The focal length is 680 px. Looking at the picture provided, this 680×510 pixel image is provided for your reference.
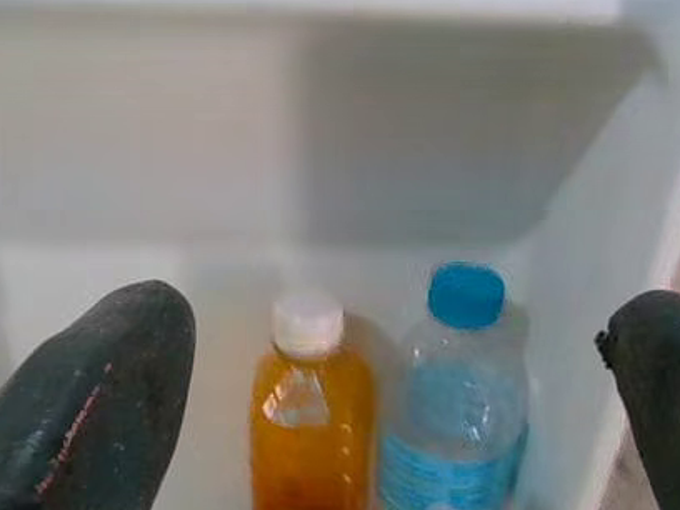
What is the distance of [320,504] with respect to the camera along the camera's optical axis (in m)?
0.304

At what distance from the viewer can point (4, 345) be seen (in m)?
0.319

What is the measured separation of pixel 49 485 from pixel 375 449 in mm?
261

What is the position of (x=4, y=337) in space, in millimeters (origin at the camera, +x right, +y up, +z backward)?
(-157, -39, -317)

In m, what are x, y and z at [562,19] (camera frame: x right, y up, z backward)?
(0.061, 0.064, -0.185)

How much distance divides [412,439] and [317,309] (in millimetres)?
69

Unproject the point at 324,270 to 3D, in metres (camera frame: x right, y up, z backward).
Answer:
(-0.007, -0.007, -0.302)

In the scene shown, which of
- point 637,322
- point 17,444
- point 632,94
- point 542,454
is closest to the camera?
point 17,444

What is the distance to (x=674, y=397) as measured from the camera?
83 millimetres

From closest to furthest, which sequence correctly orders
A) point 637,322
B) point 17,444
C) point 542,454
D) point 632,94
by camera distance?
point 17,444, point 637,322, point 632,94, point 542,454

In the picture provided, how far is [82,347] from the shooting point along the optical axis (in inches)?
2.91

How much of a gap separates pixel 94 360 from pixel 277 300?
9.07 inches

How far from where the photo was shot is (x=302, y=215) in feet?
0.953

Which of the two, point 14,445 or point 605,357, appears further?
point 605,357

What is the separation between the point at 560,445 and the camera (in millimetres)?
256

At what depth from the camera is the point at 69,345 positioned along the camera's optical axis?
7.4 cm

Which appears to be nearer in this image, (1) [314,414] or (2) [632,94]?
(2) [632,94]

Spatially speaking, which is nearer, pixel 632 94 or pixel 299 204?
pixel 632 94

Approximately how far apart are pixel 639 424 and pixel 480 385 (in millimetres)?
183

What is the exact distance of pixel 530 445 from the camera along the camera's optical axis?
0.914 ft

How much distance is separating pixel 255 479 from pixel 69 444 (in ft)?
0.882

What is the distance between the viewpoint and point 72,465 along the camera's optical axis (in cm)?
6.2

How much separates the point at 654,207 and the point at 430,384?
0.381 ft
